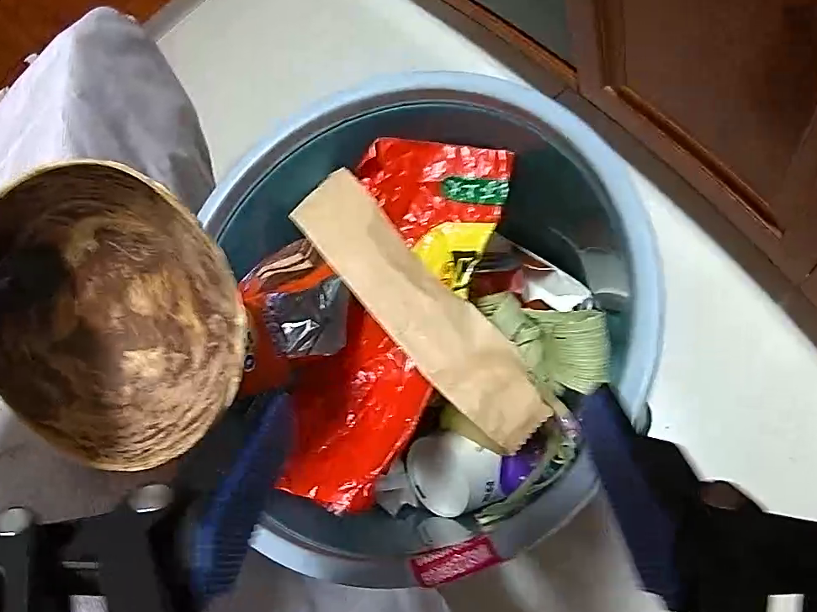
The true width of the paper bag is 0.03 m.
Of the bin and the paper bag, the camera is closer to the bin.
